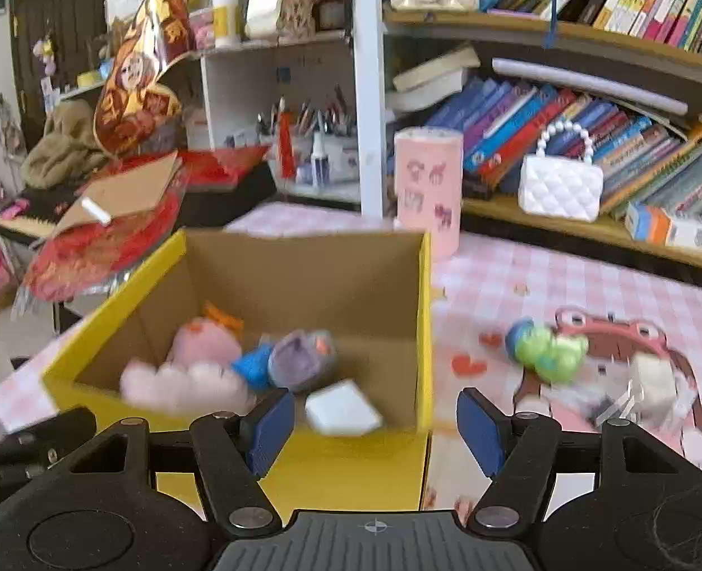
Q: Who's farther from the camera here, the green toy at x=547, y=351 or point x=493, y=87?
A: point x=493, y=87
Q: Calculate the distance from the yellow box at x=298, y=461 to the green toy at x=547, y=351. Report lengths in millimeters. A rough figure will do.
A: 239
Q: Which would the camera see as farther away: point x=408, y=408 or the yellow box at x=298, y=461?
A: point x=408, y=408
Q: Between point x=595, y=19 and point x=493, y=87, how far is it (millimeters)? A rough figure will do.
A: 200
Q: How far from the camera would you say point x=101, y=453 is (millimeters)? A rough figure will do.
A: 72
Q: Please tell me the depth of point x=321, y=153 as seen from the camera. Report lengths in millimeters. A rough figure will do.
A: 761
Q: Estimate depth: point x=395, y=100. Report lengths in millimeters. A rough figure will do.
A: 604
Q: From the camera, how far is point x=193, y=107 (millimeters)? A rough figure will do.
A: 875
